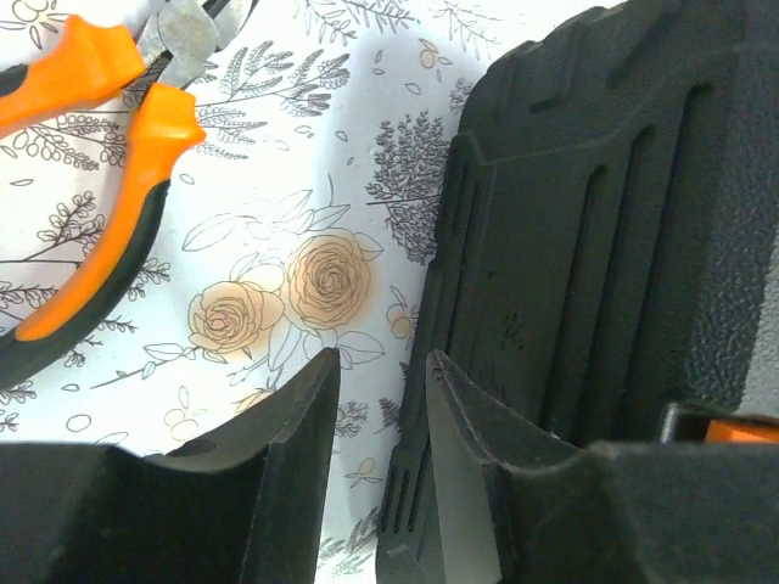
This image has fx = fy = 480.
[request] to line up with the orange handle at <166, 128>, should the gripper go left or right?
(A) right
(B) left
[reply] (B)
[request] Which way does the tool case at <601, 286> have to go in the picture to reach the orange handle at <166, 128>? Up or down?
(A) up
(B) down
[reply] (A)
[request] With respect to the orange handle at <166, 128>, is the tool case at <601, 286> on the right or the left as seen in the photo?
(A) left
(B) right
[reply] (B)
